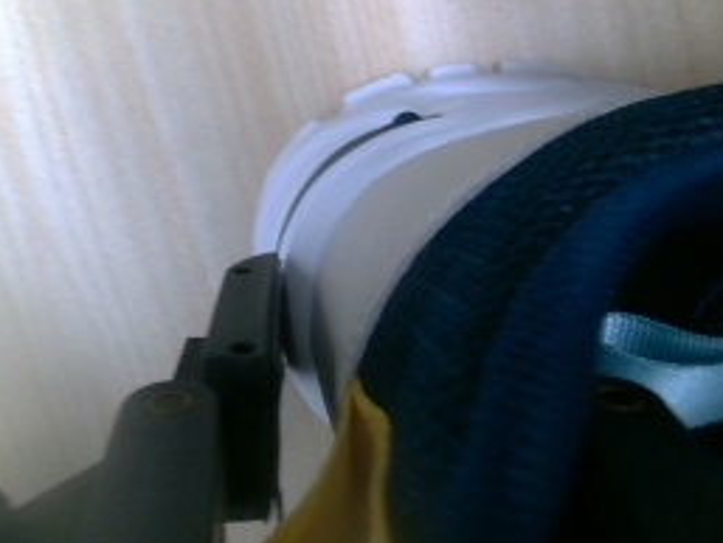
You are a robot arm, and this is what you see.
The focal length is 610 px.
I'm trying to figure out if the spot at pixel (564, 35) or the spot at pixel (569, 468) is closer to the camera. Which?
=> the spot at pixel (569, 468)
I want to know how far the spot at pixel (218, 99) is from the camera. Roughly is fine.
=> 137 mm
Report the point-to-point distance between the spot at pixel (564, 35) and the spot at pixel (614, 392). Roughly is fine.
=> 84 mm
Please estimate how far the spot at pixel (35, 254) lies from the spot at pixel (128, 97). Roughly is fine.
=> 47 mm
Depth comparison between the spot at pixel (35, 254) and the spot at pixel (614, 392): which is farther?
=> the spot at pixel (35, 254)
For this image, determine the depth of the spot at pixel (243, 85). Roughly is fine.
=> 135 mm
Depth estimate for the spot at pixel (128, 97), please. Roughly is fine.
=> 136 mm
